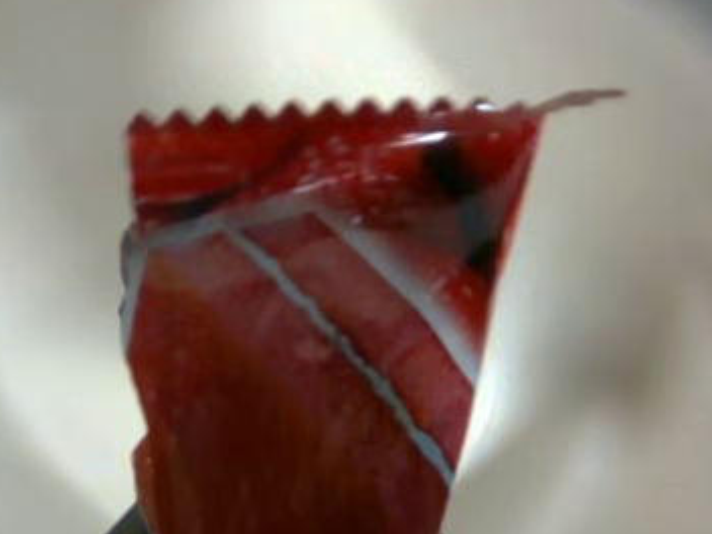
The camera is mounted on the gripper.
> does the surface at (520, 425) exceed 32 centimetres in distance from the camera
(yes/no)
no
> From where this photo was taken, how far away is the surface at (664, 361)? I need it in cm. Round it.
15
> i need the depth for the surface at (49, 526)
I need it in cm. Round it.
16
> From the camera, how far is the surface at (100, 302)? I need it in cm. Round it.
13
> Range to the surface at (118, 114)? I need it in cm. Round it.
12
